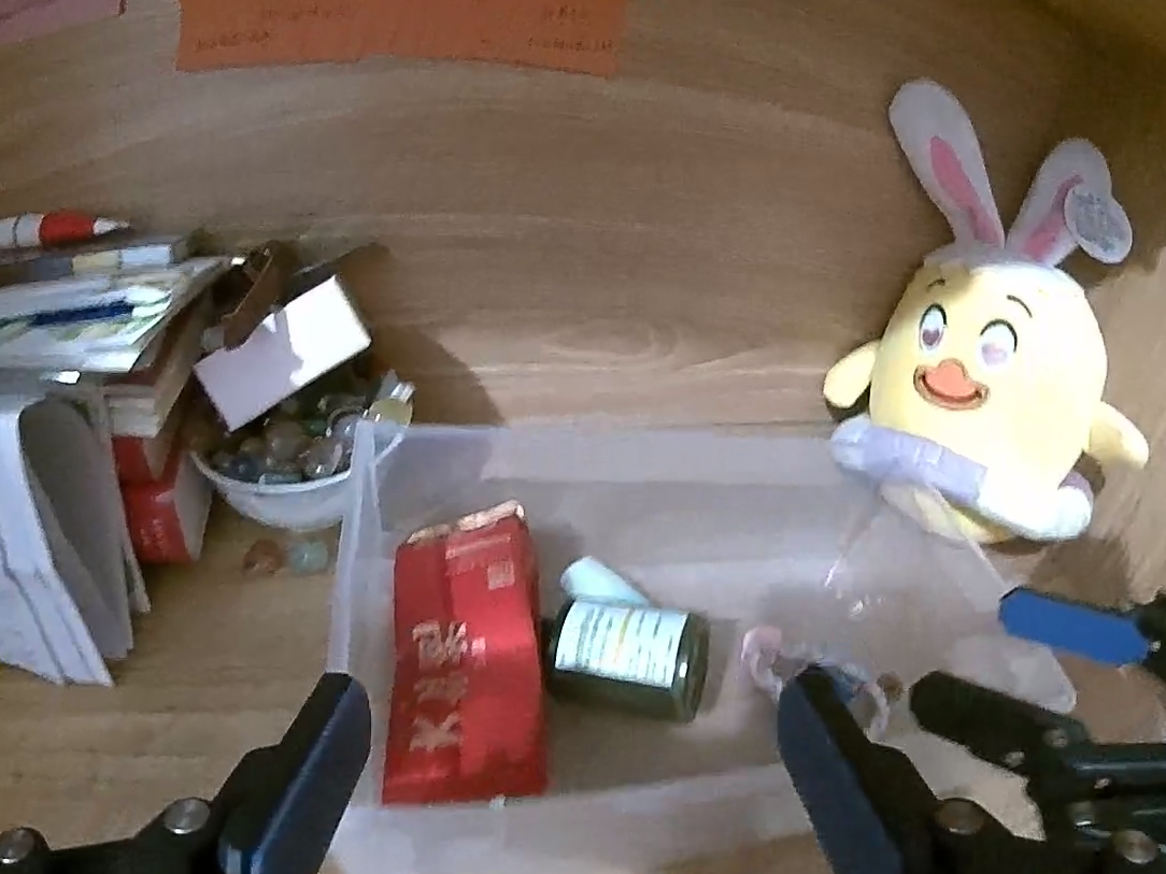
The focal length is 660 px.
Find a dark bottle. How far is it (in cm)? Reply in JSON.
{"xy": [631, 658], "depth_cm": 22.0}
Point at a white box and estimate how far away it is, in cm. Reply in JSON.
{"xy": [722, 527], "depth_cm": 31.8}
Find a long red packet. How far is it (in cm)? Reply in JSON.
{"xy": [465, 697], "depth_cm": 21.1}
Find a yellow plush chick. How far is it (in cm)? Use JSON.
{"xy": [991, 357], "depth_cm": 29.6}
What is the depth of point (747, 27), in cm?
26.3
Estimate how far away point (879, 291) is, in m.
0.392
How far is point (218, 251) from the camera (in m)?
0.273
